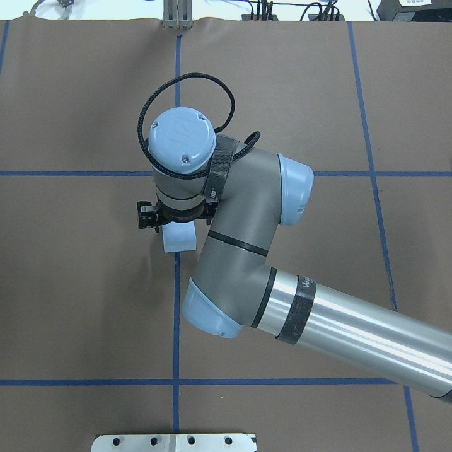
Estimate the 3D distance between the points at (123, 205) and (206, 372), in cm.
35.2
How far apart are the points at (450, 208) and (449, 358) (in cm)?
51.4
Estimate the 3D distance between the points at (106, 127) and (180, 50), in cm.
26.0
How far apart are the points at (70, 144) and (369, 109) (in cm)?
64.9
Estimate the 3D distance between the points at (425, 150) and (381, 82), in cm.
18.5
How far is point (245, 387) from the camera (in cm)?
75.8
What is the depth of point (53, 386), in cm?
75.3
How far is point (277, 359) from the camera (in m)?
0.772
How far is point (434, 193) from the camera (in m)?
0.892
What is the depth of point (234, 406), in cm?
74.5
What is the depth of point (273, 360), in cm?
77.0
